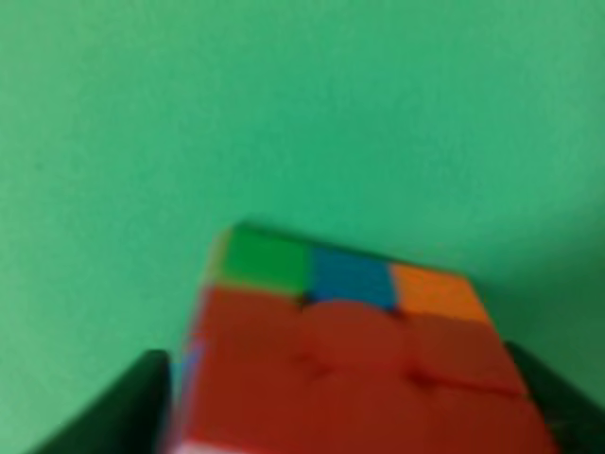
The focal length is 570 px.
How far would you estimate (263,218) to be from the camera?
4.68 inches

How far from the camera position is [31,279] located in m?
0.12

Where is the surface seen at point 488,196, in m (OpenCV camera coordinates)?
(0.038, -0.006, 0.119)

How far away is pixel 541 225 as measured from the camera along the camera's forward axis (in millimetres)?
121

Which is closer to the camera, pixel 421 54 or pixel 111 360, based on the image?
pixel 421 54

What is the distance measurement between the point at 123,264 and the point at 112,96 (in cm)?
3.5

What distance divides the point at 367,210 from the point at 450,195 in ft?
0.06

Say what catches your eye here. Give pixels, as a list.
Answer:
- cube (350, 351)

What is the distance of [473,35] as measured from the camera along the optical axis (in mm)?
107

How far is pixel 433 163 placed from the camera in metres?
0.12

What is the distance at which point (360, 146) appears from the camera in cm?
11.3

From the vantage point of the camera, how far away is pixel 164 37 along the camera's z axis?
0.345ft

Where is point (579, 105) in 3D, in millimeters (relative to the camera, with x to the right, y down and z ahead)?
(53, -23, 112)

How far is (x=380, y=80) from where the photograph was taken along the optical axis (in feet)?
0.36

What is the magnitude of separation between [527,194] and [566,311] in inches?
1.21

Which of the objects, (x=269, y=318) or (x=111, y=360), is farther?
(x=111, y=360)

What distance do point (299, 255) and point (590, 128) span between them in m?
0.06
